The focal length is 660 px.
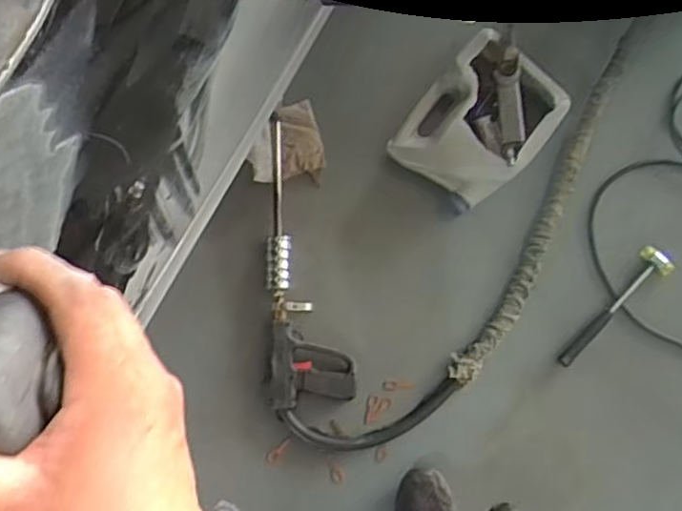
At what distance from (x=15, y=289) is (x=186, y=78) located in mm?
283

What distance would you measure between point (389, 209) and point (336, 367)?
1.092 feet

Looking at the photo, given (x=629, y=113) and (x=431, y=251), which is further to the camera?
(x=629, y=113)

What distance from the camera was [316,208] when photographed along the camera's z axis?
1.34 m

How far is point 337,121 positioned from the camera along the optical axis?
134.0 cm

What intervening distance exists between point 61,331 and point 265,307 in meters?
1.04

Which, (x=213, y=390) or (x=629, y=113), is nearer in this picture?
(x=213, y=390)

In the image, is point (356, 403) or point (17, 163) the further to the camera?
point (356, 403)

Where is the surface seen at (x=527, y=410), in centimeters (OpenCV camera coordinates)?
(36.8, 30.7, 133.3)

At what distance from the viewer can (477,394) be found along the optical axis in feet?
4.46

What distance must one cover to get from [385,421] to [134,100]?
3.248ft

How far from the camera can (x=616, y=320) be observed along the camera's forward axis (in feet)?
5.69

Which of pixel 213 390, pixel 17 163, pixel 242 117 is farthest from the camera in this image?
pixel 213 390

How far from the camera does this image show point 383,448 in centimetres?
130.3

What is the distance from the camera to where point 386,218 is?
133.9 centimetres

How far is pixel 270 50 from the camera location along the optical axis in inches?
27.11

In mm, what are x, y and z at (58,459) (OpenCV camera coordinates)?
(-103, 75, 237)

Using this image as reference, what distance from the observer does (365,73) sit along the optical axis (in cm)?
132.2

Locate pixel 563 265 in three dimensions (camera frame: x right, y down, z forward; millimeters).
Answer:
(450, 20, 1369)

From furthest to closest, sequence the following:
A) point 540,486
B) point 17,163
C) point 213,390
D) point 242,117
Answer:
point 540,486 → point 213,390 → point 242,117 → point 17,163

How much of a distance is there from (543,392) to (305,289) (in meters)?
0.51

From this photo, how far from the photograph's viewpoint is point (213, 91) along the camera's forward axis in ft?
2.00

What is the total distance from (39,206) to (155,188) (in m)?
0.22
